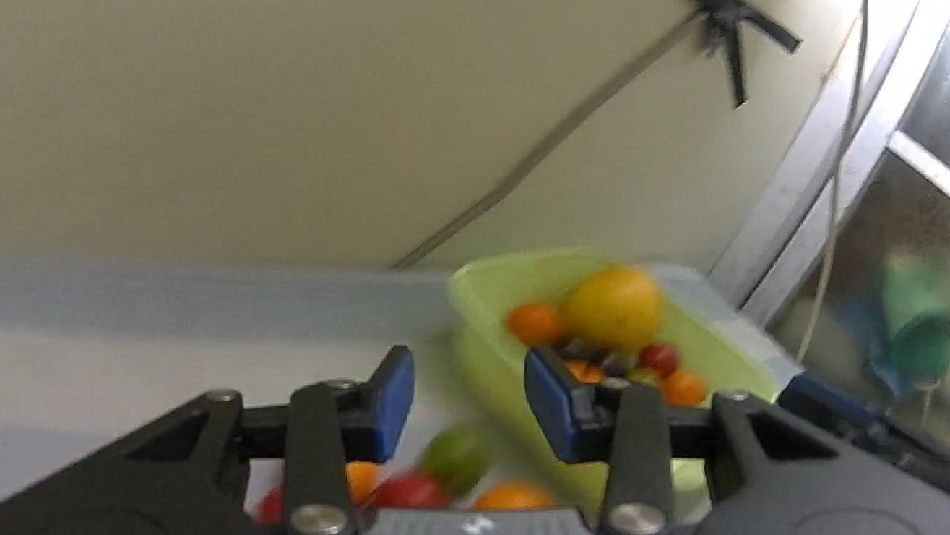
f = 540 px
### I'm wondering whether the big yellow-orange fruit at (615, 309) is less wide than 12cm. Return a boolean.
True

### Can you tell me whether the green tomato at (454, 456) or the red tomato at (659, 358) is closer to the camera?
Looks like the green tomato.

